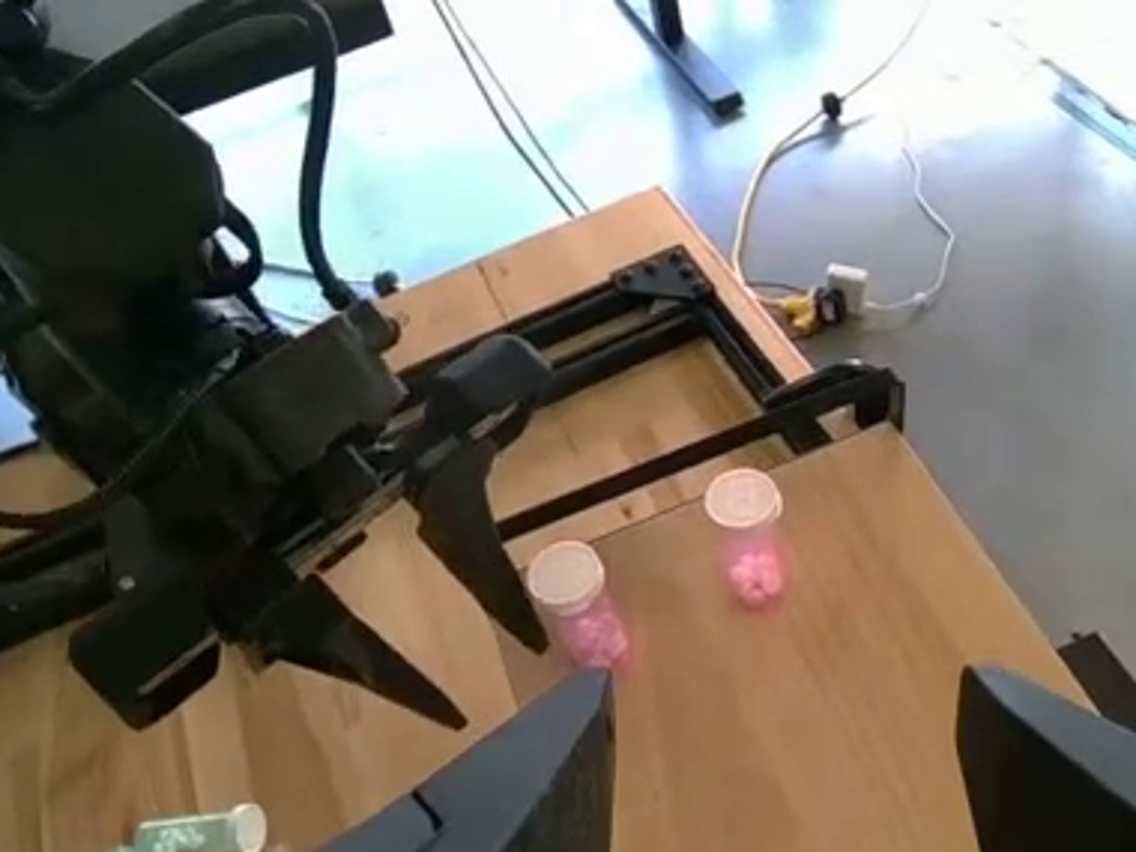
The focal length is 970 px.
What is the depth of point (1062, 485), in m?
1.626
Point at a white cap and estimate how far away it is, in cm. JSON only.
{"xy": [566, 569], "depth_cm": 34.3}
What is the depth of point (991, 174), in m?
2.114
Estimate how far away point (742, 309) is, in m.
0.689
